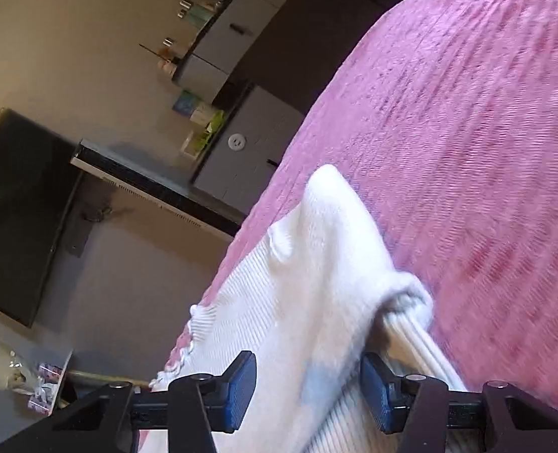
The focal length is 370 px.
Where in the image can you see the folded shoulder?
[336, 260]

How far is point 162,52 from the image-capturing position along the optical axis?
52.34 inches

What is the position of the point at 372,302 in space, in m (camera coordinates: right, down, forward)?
(0.037, 0.030, 0.143)

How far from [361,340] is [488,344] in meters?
0.053

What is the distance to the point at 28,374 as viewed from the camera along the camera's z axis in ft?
4.737

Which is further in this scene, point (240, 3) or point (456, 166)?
point (240, 3)

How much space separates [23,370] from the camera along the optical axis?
144.6 centimetres

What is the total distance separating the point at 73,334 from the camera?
1.713m

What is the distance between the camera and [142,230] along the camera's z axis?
1.657 metres

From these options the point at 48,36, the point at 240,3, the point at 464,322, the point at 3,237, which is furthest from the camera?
the point at 3,237

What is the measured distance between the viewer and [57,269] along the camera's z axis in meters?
1.612

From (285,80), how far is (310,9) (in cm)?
34.7

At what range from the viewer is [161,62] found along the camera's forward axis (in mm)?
1324

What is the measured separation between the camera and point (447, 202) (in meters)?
0.155

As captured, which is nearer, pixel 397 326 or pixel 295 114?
pixel 397 326

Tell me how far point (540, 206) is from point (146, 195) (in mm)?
1373

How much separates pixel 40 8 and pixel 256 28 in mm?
1010

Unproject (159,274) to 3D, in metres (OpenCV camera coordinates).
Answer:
(-0.581, 0.221, 1.730)
